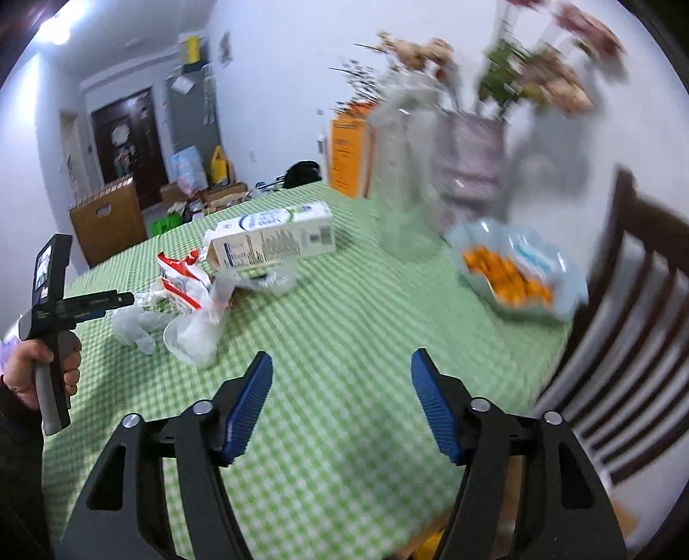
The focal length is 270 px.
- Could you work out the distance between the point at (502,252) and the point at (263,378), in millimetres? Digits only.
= 383
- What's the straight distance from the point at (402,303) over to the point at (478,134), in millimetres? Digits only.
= 282
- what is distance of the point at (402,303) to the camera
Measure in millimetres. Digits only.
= 332
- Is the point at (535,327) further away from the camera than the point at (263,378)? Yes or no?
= Yes.
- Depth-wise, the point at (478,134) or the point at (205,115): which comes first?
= point at (478,134)
